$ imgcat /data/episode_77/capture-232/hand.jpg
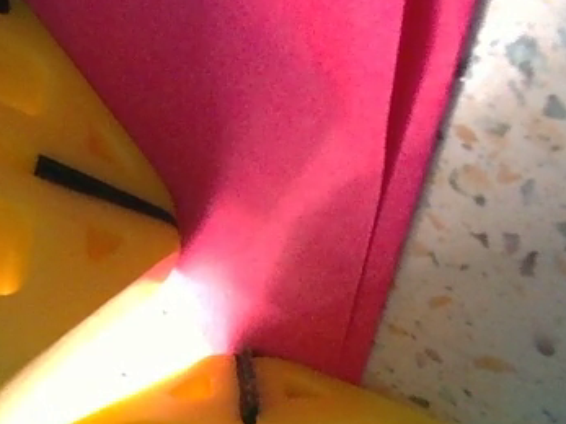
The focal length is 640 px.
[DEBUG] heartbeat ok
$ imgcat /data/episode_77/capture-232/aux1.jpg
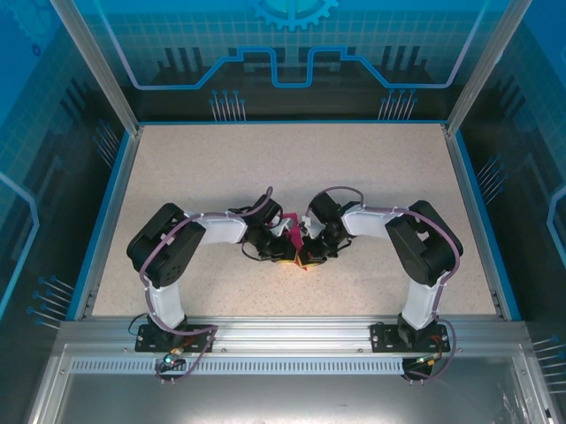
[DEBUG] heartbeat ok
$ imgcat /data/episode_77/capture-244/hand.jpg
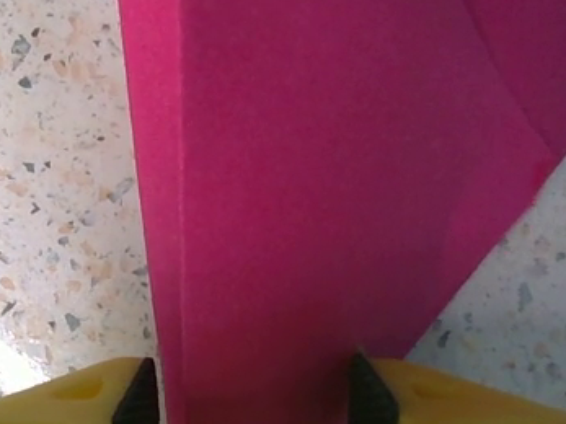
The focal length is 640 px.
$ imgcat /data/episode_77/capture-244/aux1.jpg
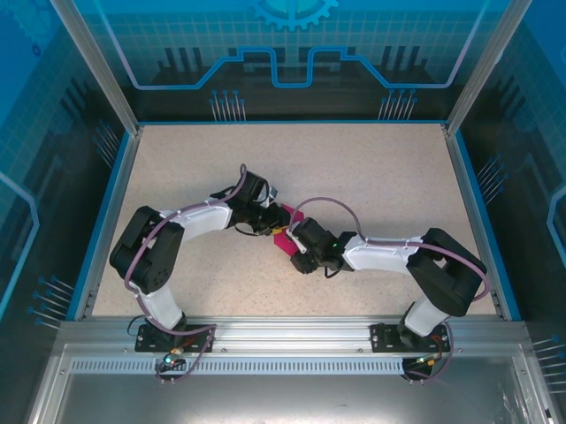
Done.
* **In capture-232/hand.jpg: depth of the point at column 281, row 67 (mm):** 63
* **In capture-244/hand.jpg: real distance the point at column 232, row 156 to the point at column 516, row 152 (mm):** 46
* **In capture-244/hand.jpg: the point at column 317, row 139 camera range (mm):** 97
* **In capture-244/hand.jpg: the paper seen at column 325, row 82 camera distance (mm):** 96
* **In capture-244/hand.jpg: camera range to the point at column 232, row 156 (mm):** 95
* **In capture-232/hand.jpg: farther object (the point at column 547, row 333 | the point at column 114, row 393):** point at column 114, row 393
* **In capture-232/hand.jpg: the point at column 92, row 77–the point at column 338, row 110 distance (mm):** 37
